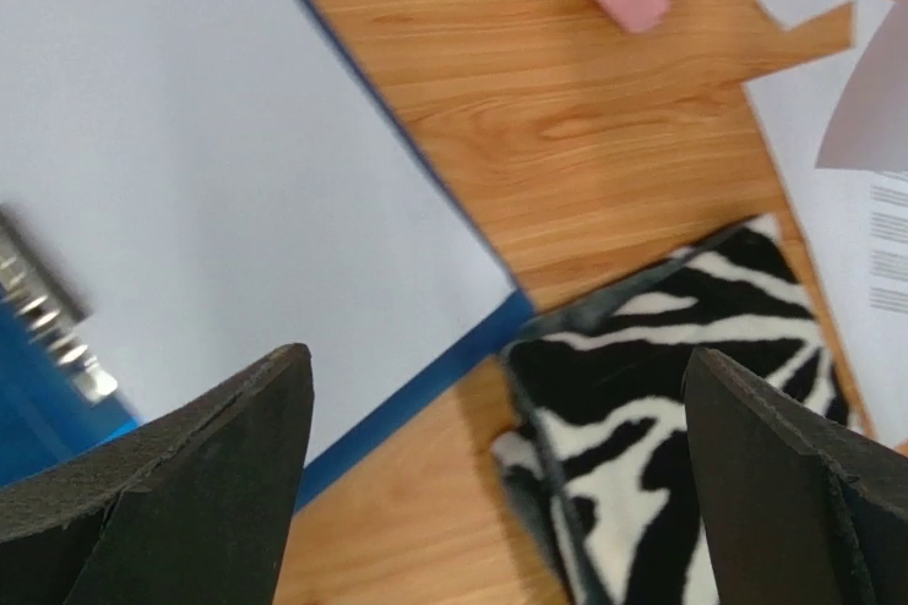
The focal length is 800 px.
the zebra cloth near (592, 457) lateral offset from the jaws	Right 4.8 centimeters
the zebra cloth z-depth	43.2 centimeters
